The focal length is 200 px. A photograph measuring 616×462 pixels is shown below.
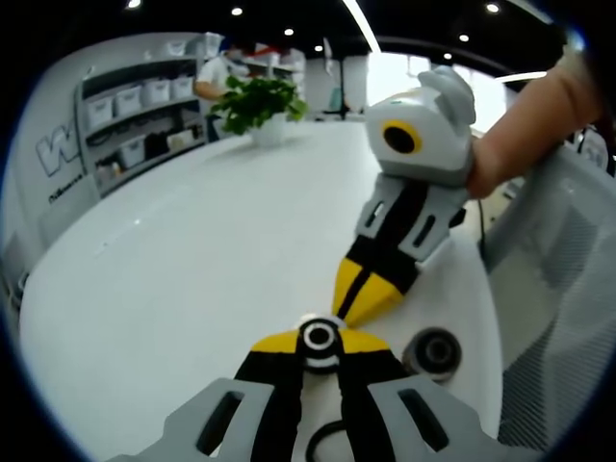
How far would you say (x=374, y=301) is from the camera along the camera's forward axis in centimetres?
12.5

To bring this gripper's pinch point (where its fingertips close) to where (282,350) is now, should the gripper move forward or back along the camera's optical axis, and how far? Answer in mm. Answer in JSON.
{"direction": "back", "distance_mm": 30}

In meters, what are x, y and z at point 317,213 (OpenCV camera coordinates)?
(0.003, -0.033, 0.279)

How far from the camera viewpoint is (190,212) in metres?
0.315

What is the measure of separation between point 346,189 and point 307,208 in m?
0.091

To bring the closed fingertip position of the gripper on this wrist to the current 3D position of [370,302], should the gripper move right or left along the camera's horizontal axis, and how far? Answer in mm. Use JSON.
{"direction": "right", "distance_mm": 32}

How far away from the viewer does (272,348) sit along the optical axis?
0.285 feet

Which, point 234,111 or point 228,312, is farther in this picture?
point 234,111

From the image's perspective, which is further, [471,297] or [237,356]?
[471,297]

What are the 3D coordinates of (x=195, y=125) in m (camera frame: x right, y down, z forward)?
(-1.534, -1.436, 2.022)

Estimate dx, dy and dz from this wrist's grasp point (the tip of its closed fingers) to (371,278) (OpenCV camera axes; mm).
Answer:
(34, -31, 16)

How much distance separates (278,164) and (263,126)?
0.263 meters

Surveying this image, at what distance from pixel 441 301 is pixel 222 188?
0.422 m

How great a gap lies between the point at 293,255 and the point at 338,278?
0.244ft

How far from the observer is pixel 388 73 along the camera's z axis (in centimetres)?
344.1

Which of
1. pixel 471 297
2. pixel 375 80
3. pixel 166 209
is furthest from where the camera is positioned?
pixel 375 80

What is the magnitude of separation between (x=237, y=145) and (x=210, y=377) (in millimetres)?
942

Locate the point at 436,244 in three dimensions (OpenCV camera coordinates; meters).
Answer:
(0.078, 0.005, 0.116)

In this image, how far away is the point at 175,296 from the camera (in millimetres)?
167

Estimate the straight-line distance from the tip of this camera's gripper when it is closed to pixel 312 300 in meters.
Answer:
0.051

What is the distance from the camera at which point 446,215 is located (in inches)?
4.63

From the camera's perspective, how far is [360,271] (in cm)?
14.3

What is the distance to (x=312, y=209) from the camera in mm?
290

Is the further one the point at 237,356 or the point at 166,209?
the point at 166,209

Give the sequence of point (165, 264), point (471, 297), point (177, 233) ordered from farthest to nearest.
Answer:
point (177, 233) > point (165, 264) > point (471, 297)

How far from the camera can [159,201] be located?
383 mm

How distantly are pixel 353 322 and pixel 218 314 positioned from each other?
0.368 ft
